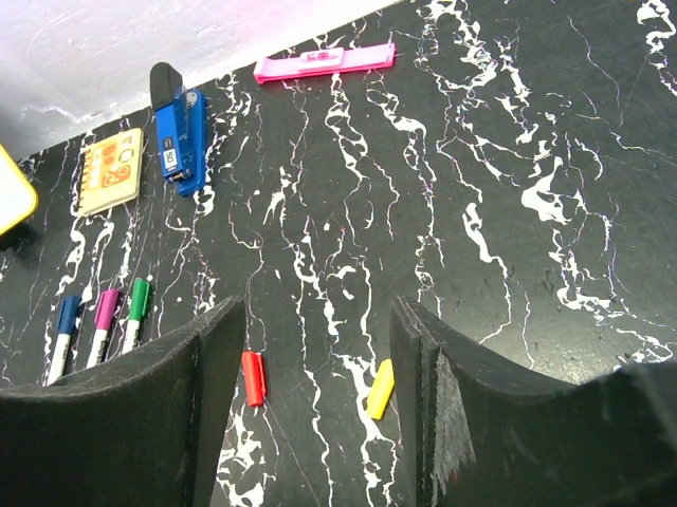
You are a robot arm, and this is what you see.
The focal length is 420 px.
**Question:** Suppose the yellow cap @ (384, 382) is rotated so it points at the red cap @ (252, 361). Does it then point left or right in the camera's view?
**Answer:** Left.

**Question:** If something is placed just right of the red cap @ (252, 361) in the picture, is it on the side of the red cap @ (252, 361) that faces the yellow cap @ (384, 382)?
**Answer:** Yes.

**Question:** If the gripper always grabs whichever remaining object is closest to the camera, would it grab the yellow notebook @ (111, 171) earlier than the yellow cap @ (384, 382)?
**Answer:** No.

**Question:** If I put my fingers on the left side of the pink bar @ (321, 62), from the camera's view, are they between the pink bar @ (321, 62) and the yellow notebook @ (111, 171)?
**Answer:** Yes.

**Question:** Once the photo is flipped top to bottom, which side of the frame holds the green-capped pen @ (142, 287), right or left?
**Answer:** Left.

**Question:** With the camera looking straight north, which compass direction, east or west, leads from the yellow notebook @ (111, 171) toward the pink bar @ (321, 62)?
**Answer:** East.

